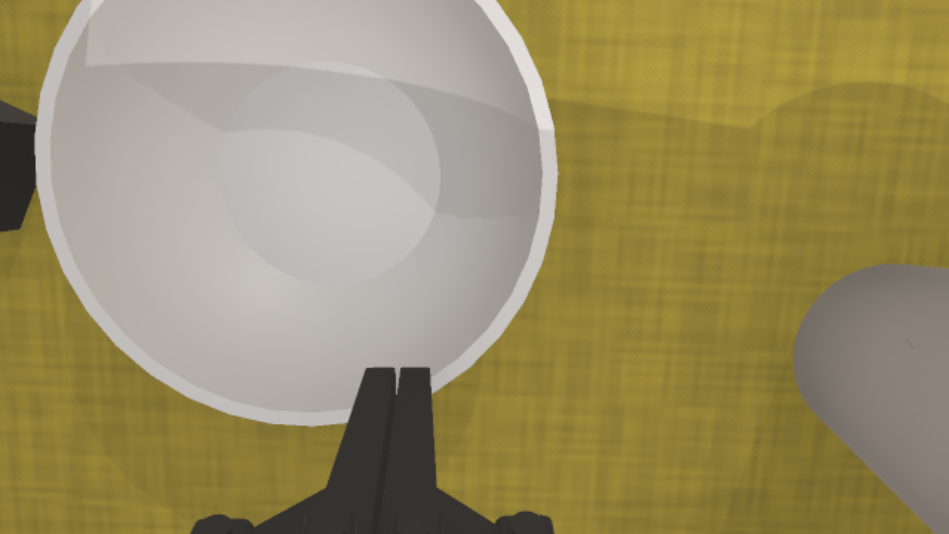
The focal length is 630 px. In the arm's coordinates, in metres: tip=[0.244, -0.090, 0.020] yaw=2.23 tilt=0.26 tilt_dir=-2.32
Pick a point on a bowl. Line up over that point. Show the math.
Bowl: pixel (295, 190)
Spot straight below the gripper: (404, 375)
Gap right in the image ~ -0.029 m
Gap up in the image ~ 0.038 m
Image right, in the arm's axes = (cos(yaw), sin(yaw)) = (cos(2.23), sin(2.23)) = (-0.612, 0.790)
Image up, in the arm's axes = (-sin(yaw), cos(yaw)) = (-0.790, -0.612)
Move = gap right * image right + gap up * image up = -0.029 * (-0.612, 0.790) + 0.038 * (-0.790, -0.612) = (-0.012, -0.046) m
Goal = tip + move = (0.244, -0.090) + (-0.012, -0.046) = (0.232, -0.136) m
Distance to move = sqrt((-0.012)**2 + (-0.046)**2) = 0.048 m
Lined up to begin with (within 0.02 m)? 0.048 >= 0.02, so no
